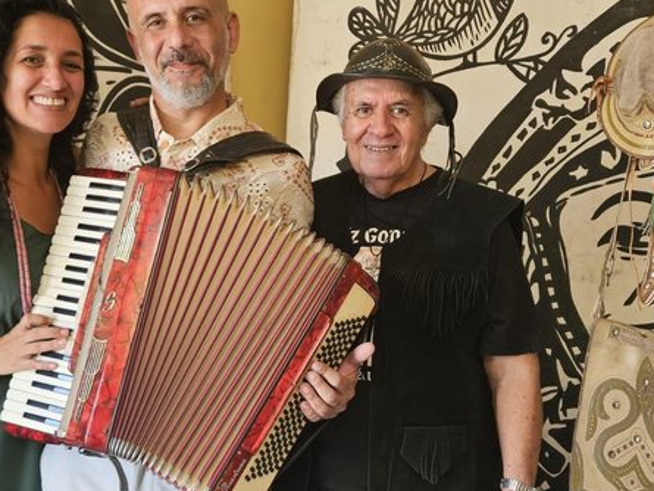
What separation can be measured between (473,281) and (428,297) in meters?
0.10

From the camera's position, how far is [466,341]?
1.71m

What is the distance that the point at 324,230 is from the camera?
1.75 metres

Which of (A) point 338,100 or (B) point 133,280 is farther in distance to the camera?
(A) point 338,100

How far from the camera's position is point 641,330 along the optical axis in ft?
5.82

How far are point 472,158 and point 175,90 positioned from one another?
1.13 metres

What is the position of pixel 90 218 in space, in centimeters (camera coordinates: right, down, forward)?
(-42, -5, 146)

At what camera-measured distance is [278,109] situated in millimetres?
3159

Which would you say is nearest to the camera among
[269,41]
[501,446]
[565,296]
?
[501,446]

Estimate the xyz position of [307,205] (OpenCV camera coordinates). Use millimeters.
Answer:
(-39, -82, 1698)

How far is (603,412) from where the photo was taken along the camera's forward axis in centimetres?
181

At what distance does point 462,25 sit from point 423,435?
143cm

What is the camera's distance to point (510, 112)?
247 cm

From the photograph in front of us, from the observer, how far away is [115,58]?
2.56 meters

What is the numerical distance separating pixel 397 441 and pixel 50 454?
68 cm

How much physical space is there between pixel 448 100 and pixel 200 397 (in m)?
0.81

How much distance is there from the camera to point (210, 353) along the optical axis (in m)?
1.50

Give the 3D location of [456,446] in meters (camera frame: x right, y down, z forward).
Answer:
(0.26, 0.40, 1.66)

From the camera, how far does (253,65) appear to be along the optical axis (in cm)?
306

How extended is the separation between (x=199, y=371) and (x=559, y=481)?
1.32 metres

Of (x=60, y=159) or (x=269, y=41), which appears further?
(x=269, y=41)

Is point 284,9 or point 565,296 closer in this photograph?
point 565,296

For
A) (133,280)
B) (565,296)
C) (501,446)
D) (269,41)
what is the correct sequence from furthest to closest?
1. (269,41)
2. (565,296)
3. (501,446)
4. (133,280)
